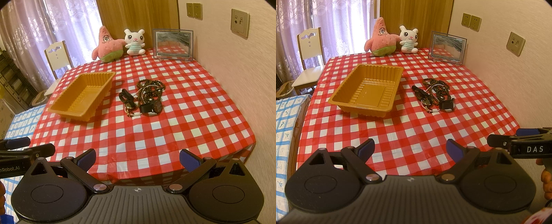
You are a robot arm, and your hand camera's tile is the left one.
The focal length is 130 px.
1. Out of the black watch near [151, 107] and the empty amber plastic tray near [83, 96], which is closer in? Use a full sentence.
Of the two, the black watch near [151, 107] and the empty amber plastic tray near [83, 96], the one nearest the camera is the black watch.
2. How much farther from the viewer is the point at [129, 42] than the point at [68, 90]? Use a full sentence.
Relative to the camera, the point at [129, 42] is deeper than the point at [68, 90] by 172 mm.
3. Can you tell how far the point at [143, 23] is from the camera? Use a full sentence.
In this image, the depth of the point at [143, 23] is roughly 659 mm.
